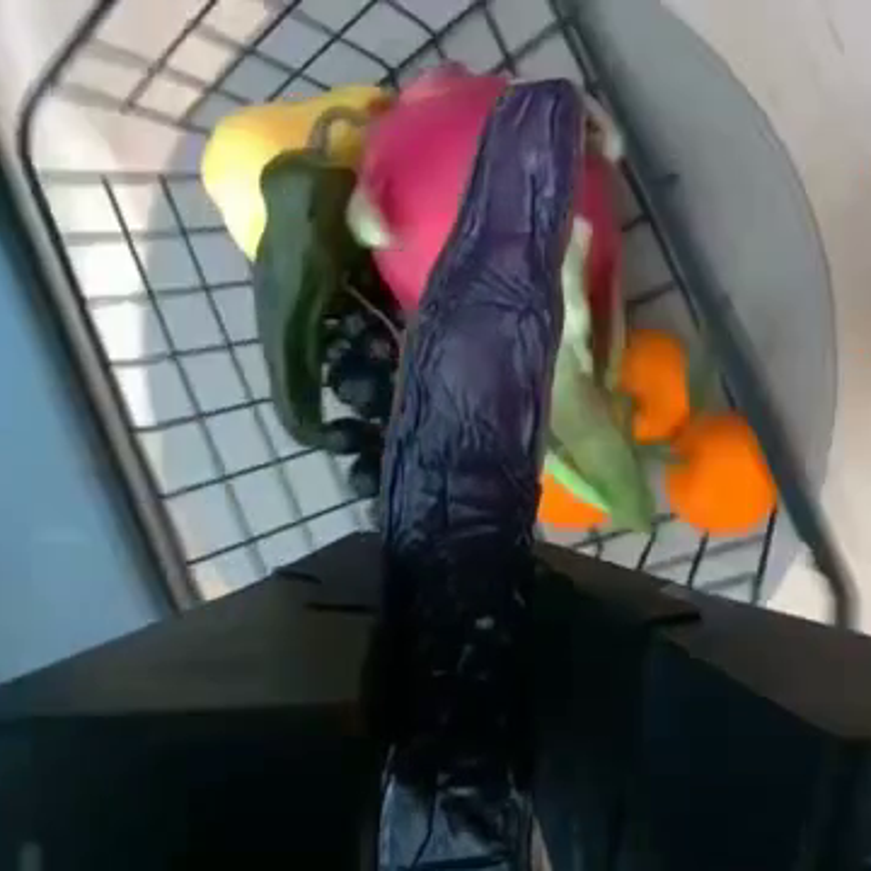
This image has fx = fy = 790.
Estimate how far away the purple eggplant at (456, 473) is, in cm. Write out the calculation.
True size ≈ 1.7 cm
Edge pixels: (382, 467), (536, 480)
Size in pixels = √((536 - 382)² + (480 - 467)²) = 155 px
Depth = focal length · true size / size in pixels = 790 · 1.7 / 155 = 8.7 cm
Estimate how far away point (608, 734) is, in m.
0.07
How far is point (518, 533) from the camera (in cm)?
8.7
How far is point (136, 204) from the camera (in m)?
0.51
